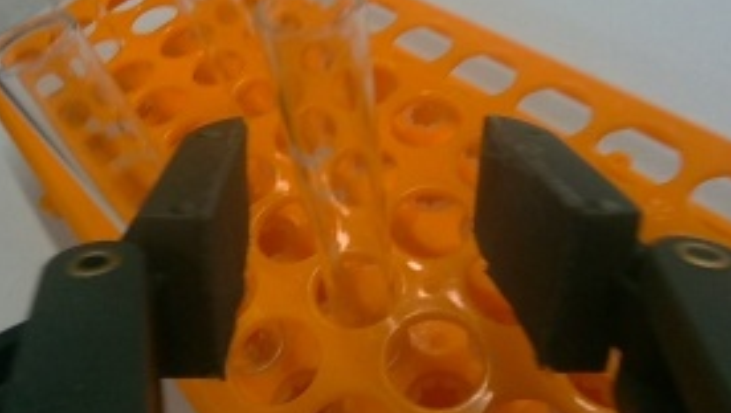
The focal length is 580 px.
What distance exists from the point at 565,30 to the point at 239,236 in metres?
0.19

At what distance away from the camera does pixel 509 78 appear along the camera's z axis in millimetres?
166

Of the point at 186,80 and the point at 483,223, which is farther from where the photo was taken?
the point at 186,80

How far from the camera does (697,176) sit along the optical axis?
131mm

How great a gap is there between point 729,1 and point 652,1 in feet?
0.09

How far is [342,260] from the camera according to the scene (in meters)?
0.12

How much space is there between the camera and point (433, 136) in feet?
0.49

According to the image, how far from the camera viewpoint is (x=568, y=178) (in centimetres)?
8.2

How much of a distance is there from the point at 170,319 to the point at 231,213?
0.02m

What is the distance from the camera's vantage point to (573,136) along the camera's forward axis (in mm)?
143

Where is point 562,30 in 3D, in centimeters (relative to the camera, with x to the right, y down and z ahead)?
(8.0, -7.2, 23.5)

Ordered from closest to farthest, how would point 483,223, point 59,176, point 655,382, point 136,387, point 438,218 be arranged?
1. point 136,387
2. point 655,382
3. point 483,223
4. point 438,218
5. point 59,176

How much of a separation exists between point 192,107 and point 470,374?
0.11 meters

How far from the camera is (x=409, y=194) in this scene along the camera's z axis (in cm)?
13.9

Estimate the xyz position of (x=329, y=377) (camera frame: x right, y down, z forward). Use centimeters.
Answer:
(-0.7, 3.4, 11.6)

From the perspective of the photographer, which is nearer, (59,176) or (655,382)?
(655,382)

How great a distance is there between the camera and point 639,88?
21.1cm
